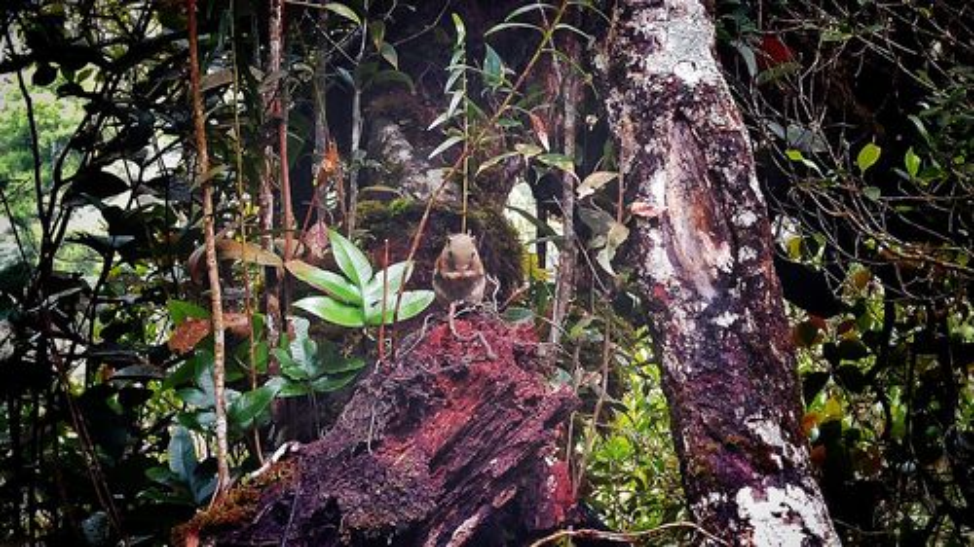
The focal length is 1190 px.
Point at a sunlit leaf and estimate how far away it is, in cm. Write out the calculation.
Location: (326, 281)
Endpoints: (287, 263), (361, 298)
Span in pixels = sqrt((361 - 287)^2 + (298 - 263)^2) = 82 px
Actual span ≈ 10.2 cm
Distance = focal length * actual span / span in pixels = 1190 * 10.2 / 82 = 148.0 cm
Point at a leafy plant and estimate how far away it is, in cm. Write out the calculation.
Location: (359, 289)
Endpoints: (287, 267), (429, 304)
Span in pixels = sqrt((429 - 287)^2 + (304 - 267)^2) = 147 px
Actual span ≈ 18.4 cm
Distance = focal length * actual span / span in pixels = 1190 * 18.4 / 147 = 149.0 cm
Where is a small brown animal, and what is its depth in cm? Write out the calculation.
Location: (458, 271)
Endpoints: (450, 314), (460, 234)
Span in pixels = sqrt((460 - 450)^2 + (314 - 234)^2) = 81 px
Actual span ≈ 10.6 cm
Distance = focal length * actual span / span in pixels = 1190 * 10.6 / 81 = 155.7 cm
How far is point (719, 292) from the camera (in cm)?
136.0
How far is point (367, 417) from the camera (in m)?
1.384
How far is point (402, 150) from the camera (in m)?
1.862
